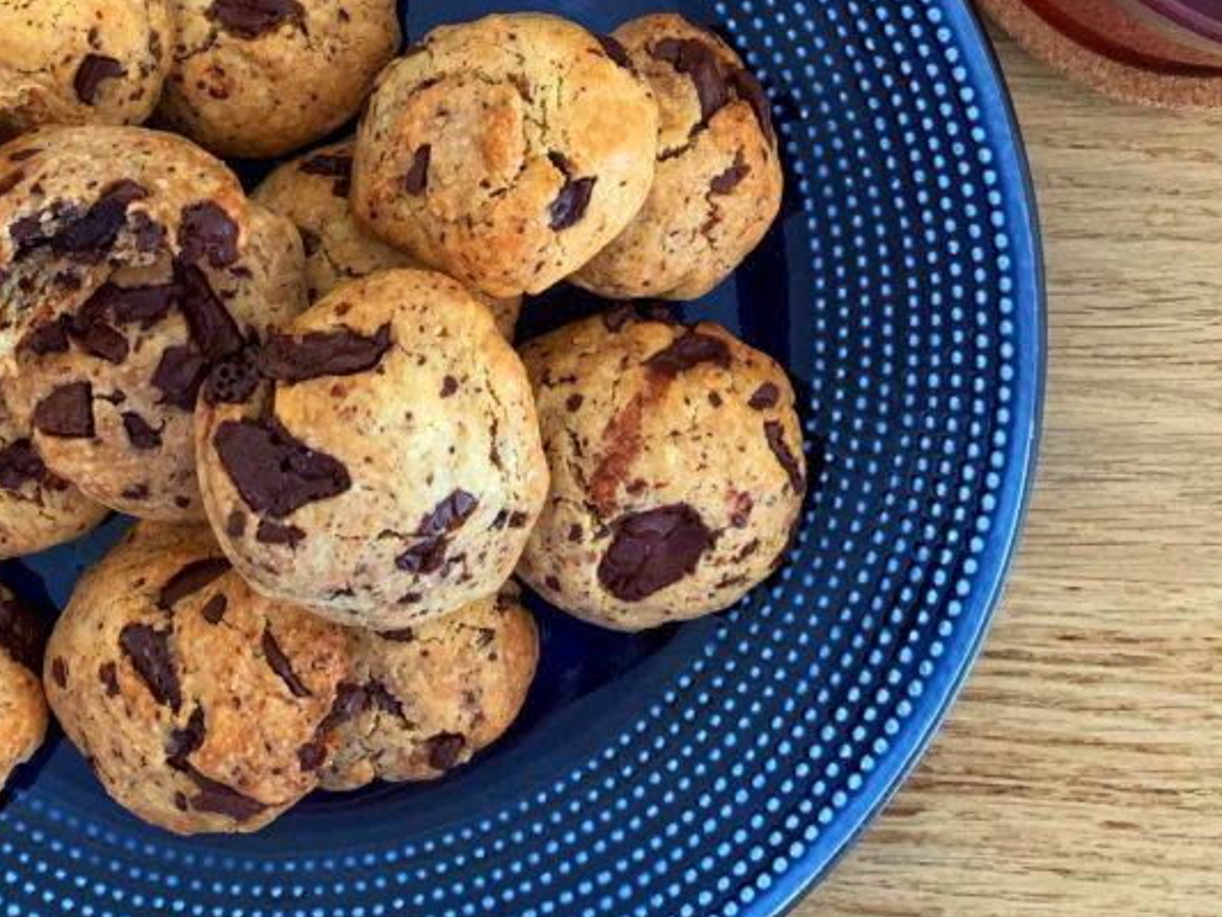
How much is the width of the chocolate chip cookie at x=377, y=455? A rough figure will do.
around 5 cm

Estimate the camera's range to the golden brown cookie at x=12, y=3. A rough figure will do.
around 36 cm

Please determine how far apart the chocolate chip cookie at x=377, y=455 and the golden brown cookie at x=12, y=3 are. A rough figure will do.
around 9 cm

